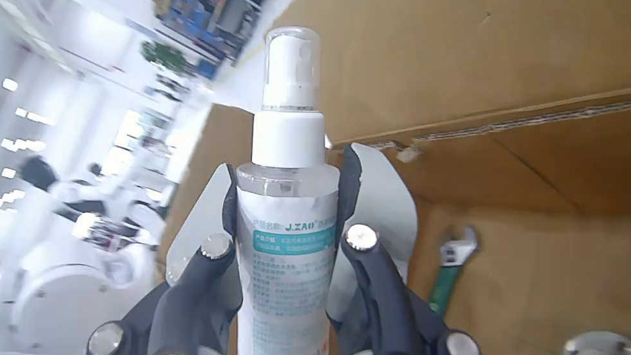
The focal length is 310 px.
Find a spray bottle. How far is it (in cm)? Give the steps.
Position in the image: (287, 189)
Edges: (238, 200), (336, 200)
Apparent span = 336 − 238 = 98 px
Actual span ≈ 3.4 cm
Depth = focal length × actual span / apparent span = 310 × 3.4 / 98 = 10.8 cm
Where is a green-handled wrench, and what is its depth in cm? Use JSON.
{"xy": [455, 253], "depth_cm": 29.4}
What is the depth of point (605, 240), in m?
0.21
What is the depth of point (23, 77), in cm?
590.0
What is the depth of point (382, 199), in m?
0.10
